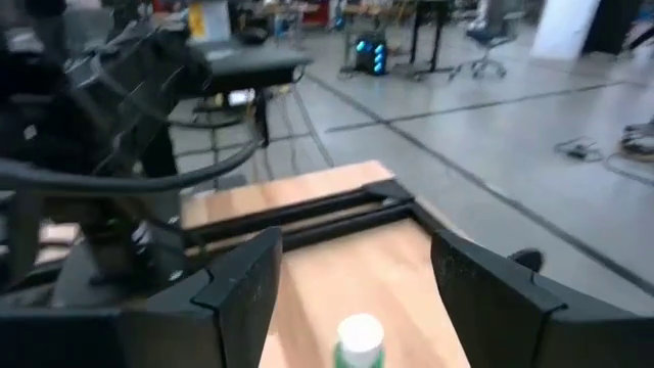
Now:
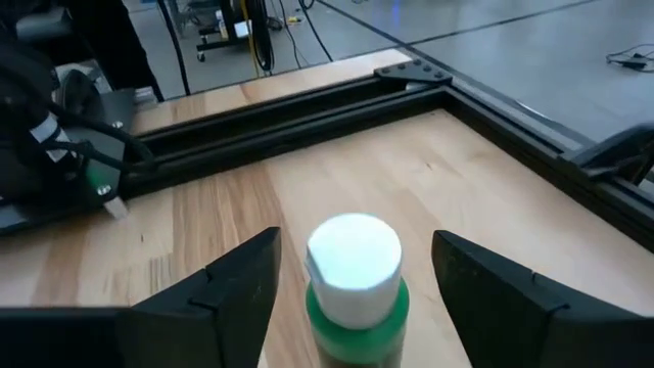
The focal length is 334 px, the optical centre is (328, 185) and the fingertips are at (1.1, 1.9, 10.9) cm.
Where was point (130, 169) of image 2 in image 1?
[189, 255]
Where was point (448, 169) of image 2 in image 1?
[411, 268]
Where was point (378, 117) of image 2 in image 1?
[363, 225]
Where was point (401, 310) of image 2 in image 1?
[380, 362]
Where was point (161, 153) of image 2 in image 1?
[210, 241]
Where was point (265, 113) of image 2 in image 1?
[281, 216]
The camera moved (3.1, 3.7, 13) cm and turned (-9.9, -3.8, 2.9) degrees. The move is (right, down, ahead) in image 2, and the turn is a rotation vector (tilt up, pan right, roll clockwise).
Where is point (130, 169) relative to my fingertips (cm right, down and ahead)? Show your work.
In image 1: (189, 255)
Lens distortion: small
Corrected for the turn = (189, 255) rotated by (9.9, 3.8, -2.9) degrees = (219, 201)
Disparity in x = 219 - 130 = 89 px
Pixels from centre = 219 - 328 = -109 px
Depth = (focal length · move right - pixels from centre · move ahead) / disparity = (334 · 3.1 - (-109) · 13) / 89 = (1035.4 - (-1417)) / 89 = 2452.4 / 89 = 27.6 cm
Right of the camera ≈ -16.5 cm
Down from the camera ≈ -1.4 cm
From the fingertips = (right, down, depth) - fingertips = (-16.5, -1.4, 27.6) - (1.1, 1.9, 10.9) = (-17.6, -3.3, 16.7) cm
Between the fingers? no
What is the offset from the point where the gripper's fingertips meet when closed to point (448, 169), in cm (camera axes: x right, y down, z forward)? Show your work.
In image 1: (411, 268)
Lens distortion: small
Corrected for the turn = (411, 268) rotated by (9.9, 3.8, -2.9) degrees = (435, 205)
Disparity in y = 205 - 169 = 36 px
Pixels from centre = 205 - 185 = 20 px
Depth = (focal length · move down - pixels from centre · move ahead) / disparity = (334 · 3.7 - 20 · 13) / 36 = (1235.8 - 260) / 36 = 975.8 / 36 = 27.1 cm
Right of the camera = (x - centre x) · depth / focal length = (448 - 328) · 27.1 / 334 = 9.7 cm
Down from the camera = (y - centre y) · depth / focal length = (169 - 185) · 27.1 / 334 = -1.3 cm
From the fingertips = (right, down, depth) - fingertips = (9.7, -1.3, 27.1) - (1.1, 1.9, 10.9) = (8.6, -3.2, 16.2) cm
Between the fingers? no
